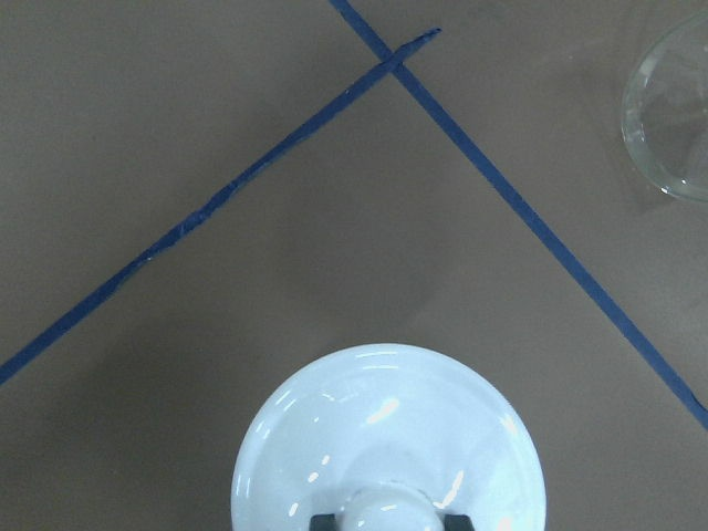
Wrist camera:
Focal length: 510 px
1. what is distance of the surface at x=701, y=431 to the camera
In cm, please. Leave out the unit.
32.4
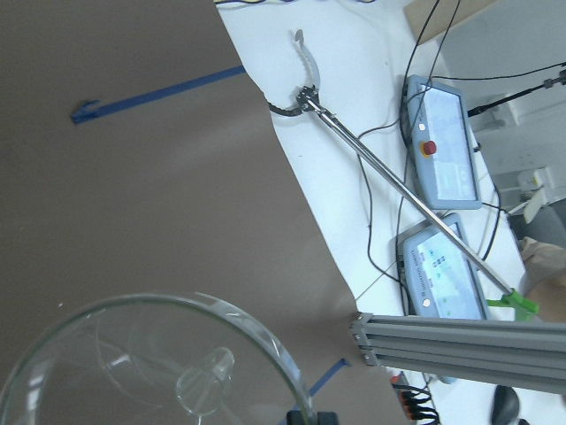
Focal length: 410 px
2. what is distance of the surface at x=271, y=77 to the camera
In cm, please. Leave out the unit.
68.9
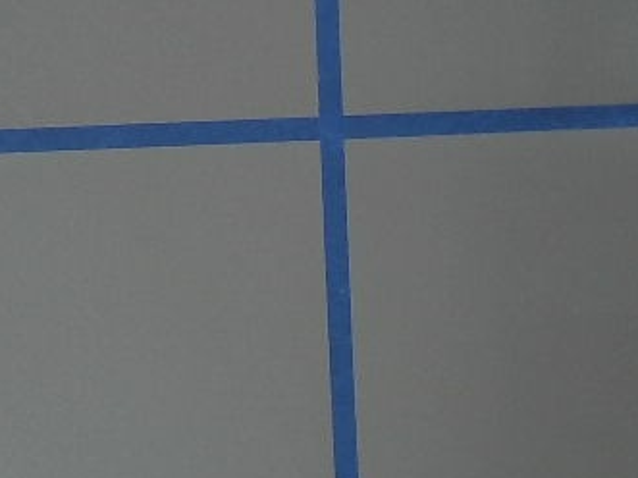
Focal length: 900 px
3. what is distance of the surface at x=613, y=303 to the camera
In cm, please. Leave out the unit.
37.1
